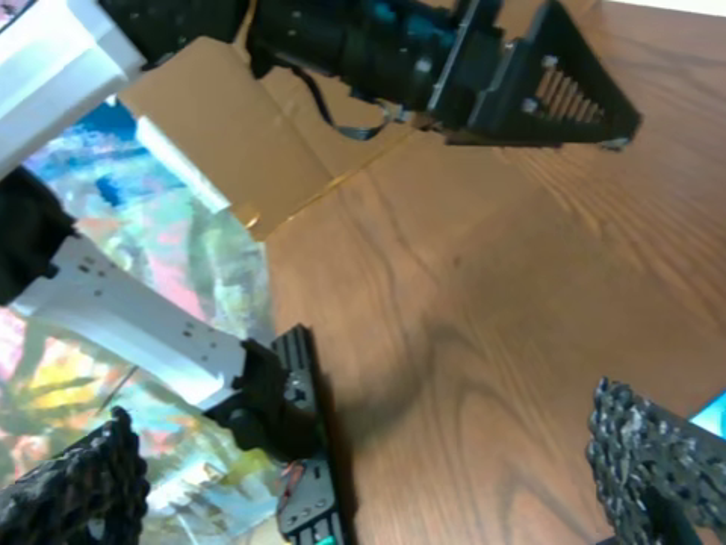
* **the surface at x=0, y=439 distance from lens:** 119.3 centimetres
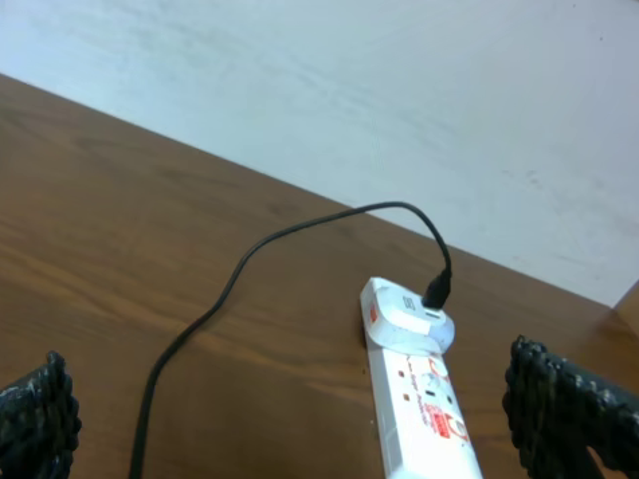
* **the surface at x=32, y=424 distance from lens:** 7.6 centimetres
